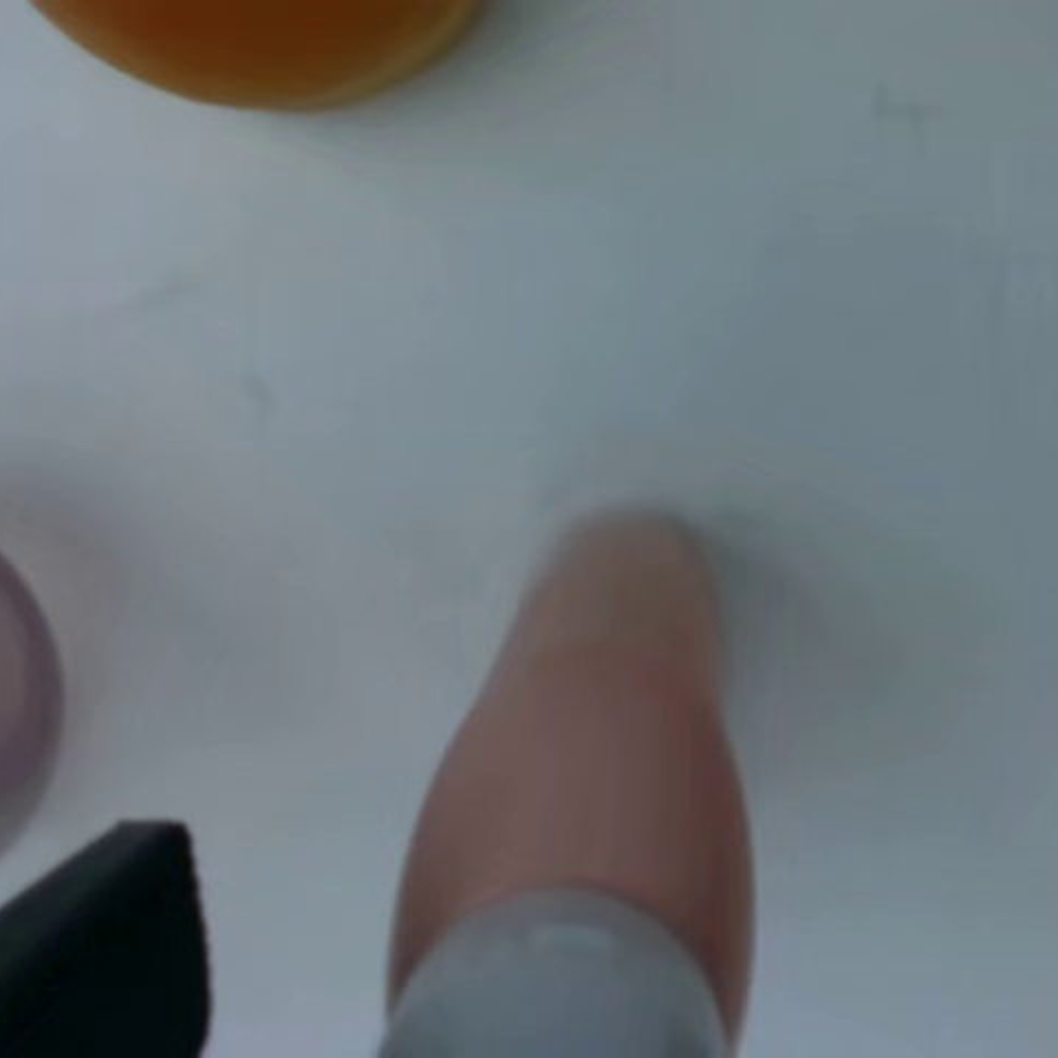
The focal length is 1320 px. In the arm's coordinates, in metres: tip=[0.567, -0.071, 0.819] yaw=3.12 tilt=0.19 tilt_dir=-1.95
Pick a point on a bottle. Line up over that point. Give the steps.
Bottle: at (574, 915)
Where the gripper would land: (706, 879)
Gap right in the image: about -0.012 m
Gap up in the image: about 0.003 m
Image right, in the arm's axes = (cos(yaw), sin(yaw)) = (cos(3.12), sin(3.12)) = (-1.000, 0.022)
Image up, in the arm's axes = (-sin(yaw), cos(yaw)) = (-0.022, -1.000)
Move = gap right * image right + gap up * image up = -0.012 * (-1.000, 0.022) + 0.003 * (-0.022, -1.000) = (0.012, -0.003) m
Goal = tip + move = (0.567, -0.071) + (0.012, -0.003) = (0.579, -0.074) m
Distance to move = sqrt(0.012^2 + (-0.003)^2) = 0.012 m
Lined up before the move (within 0.02 m)? 0.012 < 0.02, so yes
